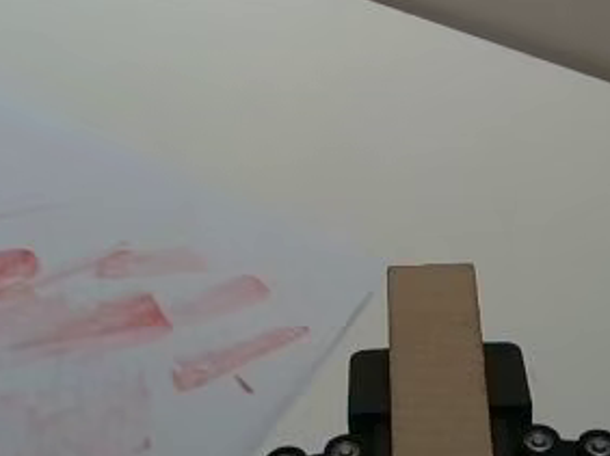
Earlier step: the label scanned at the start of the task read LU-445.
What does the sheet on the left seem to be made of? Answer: It seems to be made of paper.
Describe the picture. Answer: A black gripper with a tan rectangular piece is over a pale surface, beside a white sheet with smeared red marks.
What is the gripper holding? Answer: It seems to be holding a plain tan rectangular piece between its black jaws.
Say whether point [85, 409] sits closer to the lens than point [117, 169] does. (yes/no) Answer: yes
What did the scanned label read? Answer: The scanned label read LU-445.
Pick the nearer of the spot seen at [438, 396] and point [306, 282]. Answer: the spot seen at [438, 396]
